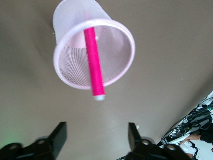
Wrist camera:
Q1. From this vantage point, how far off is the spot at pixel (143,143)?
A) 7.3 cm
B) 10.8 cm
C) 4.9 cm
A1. B) 10.8 cm

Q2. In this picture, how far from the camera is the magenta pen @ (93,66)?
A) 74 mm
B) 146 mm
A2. B) 146 mm

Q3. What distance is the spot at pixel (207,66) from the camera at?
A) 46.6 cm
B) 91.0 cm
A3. A) 46.6 cm

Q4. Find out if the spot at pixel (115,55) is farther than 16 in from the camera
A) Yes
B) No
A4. B) No

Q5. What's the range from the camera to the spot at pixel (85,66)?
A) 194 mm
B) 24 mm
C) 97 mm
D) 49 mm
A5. A) 194 mm

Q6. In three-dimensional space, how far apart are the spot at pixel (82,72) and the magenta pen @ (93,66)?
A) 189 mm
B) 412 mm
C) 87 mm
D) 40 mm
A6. D) 40 mm

